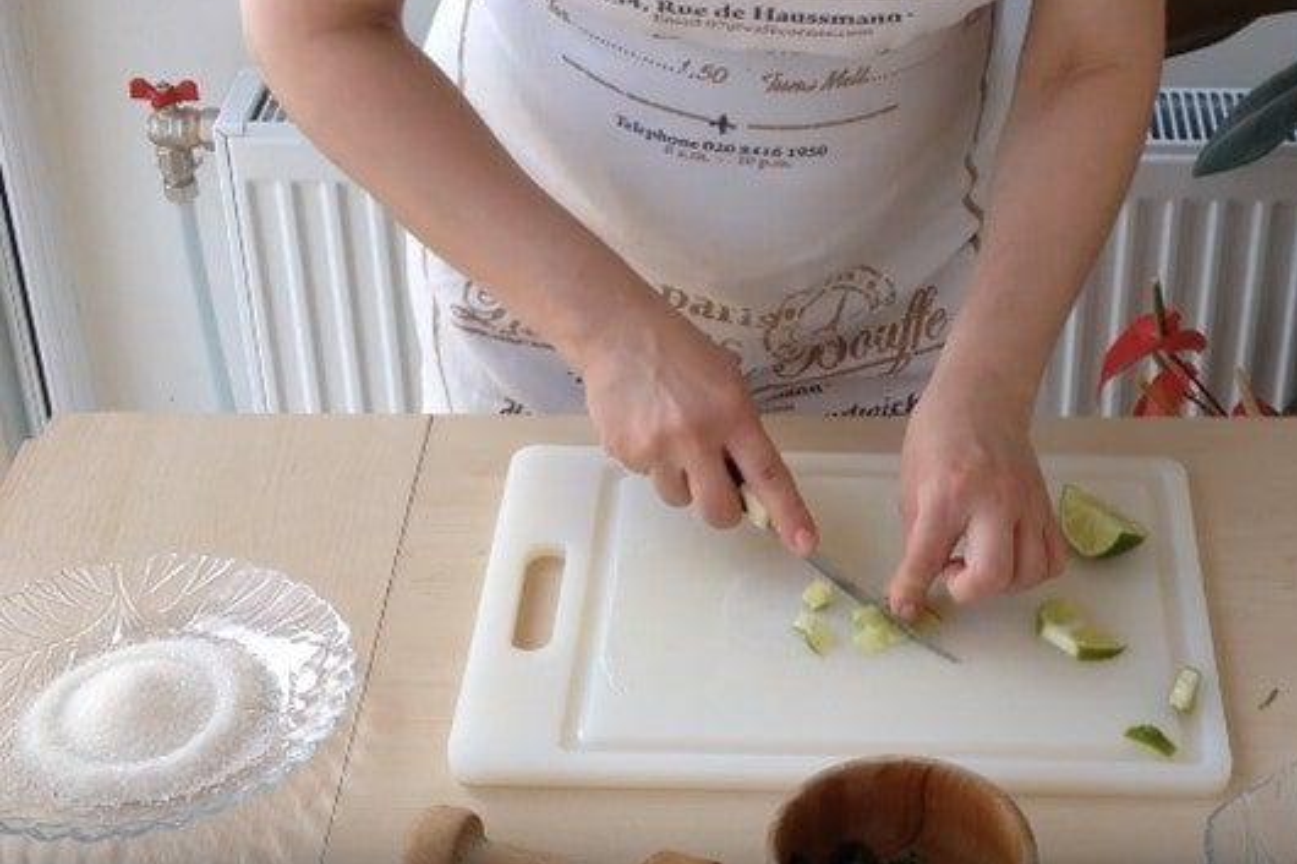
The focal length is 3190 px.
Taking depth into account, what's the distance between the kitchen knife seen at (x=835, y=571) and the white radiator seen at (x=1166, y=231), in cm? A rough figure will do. 73
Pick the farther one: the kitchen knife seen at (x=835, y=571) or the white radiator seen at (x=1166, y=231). white radiator
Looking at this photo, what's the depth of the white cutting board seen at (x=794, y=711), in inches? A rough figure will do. 56
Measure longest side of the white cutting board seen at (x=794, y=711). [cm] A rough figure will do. 33
